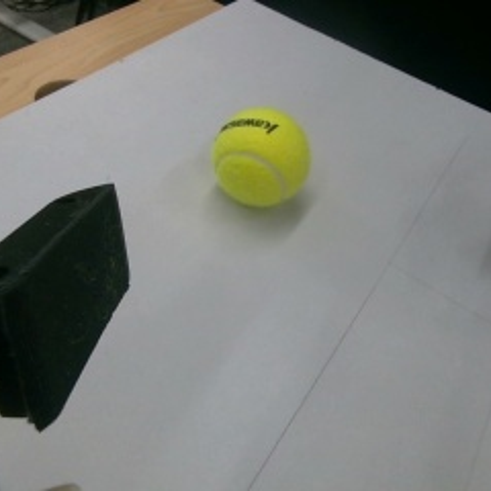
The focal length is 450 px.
The real width of the fuzzy yellow-green tennis ball at [260, 146] is roughly 6.2 centimetres.
